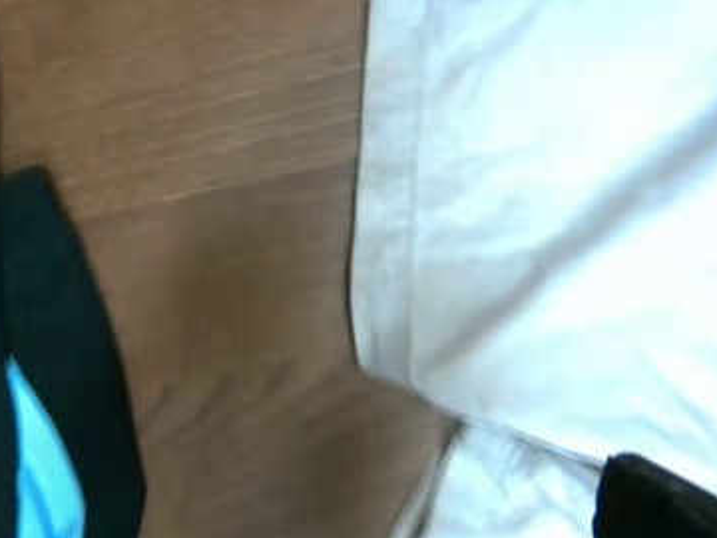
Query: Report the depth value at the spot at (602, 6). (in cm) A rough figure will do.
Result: 31cm.
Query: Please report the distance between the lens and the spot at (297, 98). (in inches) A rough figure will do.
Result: 12in.
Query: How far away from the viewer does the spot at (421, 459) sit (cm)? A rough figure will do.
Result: 32cm.
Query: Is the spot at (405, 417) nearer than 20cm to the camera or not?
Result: No.
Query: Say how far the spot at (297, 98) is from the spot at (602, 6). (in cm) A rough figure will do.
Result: 15cm.
